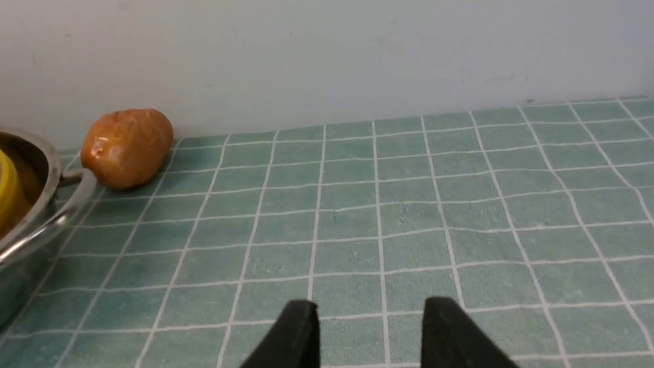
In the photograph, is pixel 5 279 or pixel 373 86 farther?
pixel 373 86

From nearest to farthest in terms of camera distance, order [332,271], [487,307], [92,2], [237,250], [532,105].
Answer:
[487,307] → [332,271] → [237,250] → [92,2] → [532,105]

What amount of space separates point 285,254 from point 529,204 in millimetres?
186

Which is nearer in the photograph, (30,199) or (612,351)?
(612,351)

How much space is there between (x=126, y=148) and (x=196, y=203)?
0.072 metres

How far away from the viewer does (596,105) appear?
1.867 ft

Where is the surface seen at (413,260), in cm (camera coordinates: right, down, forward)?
(5.9, 5.2, 40.2)

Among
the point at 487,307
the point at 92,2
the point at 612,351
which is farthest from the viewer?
the point at 92,2

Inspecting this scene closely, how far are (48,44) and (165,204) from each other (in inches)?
7.99

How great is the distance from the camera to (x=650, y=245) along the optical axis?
384 millimetres

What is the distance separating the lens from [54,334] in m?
0.384

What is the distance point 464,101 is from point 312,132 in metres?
0.154

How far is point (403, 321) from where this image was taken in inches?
13.90

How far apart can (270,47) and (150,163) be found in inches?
6.08

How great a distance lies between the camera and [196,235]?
18.18 inches

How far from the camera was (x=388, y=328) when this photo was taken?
1.149 ft

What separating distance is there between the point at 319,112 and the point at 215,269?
23.2 centimetres

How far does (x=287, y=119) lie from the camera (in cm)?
60.6

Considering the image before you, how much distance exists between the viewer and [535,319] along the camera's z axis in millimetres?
341

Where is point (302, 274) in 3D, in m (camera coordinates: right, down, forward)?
(-0.017, 0.062, 0.405)

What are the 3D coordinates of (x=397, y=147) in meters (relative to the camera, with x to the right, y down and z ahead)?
(0.065, -0.034, 0.545)

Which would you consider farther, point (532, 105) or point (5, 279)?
point (532, 105)

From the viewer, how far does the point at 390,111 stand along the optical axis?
23.42 inches
